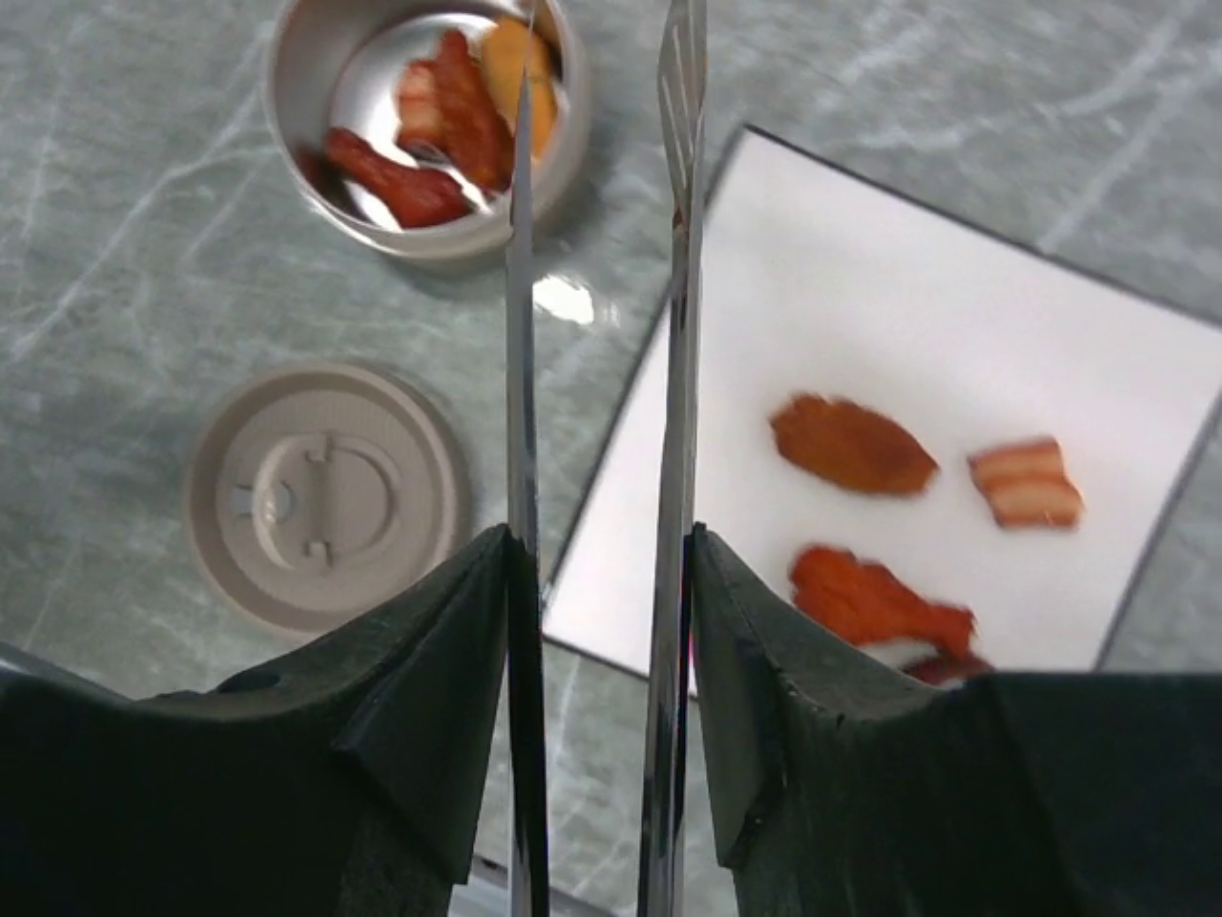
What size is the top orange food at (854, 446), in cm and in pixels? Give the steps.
Real span ≈ 6.3 cm
Edges: (781, 410), (926, 483)
Apparent span = √((926 - 781)² + (483 - 410)²) = 162 px
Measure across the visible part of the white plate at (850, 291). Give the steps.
Real span ≈ 19.2 cm
Edges: (703, 336), (1153, 527)
Apparent span = √((1153 - 703)² + (527 - 336)²) = 489 px
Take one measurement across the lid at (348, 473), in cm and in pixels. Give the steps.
Real span ≈ 11.5 cm
Edges: (195, 559), (442, 422)
Apparent span = √((442 - 195)² + (559 - 422)²) = 282 px
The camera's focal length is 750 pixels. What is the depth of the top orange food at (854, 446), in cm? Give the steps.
Depth = focal length · real span / apparent span = 750 · 6.3 / 162 = 29.2 cm
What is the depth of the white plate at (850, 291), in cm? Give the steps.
Depth = focal length · real span / apparent span = 750 · 19.2 / 489 = 29.4 cm
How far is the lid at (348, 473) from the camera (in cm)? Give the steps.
Depth = focal length · real span / apparent span = 750 · 11.5 / 282 = 30.6 cm
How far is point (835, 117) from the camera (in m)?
0.308
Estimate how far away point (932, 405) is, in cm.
29.7
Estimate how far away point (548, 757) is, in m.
0.317
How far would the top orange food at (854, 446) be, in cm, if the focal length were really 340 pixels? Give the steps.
Depth = focal length · real span / apparent span = 340 · 6.3 / 162 = 13.2 cm
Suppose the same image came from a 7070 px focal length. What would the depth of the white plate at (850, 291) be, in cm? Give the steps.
Depth = focal length · real span / apparent span = 7070 · 19.2 / 489 = 277.6 cm
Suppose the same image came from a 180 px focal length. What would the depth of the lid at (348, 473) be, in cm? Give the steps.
Depth = focal length · real span / apparent span = 180 · 11.5 / 282 = 7.3 cm
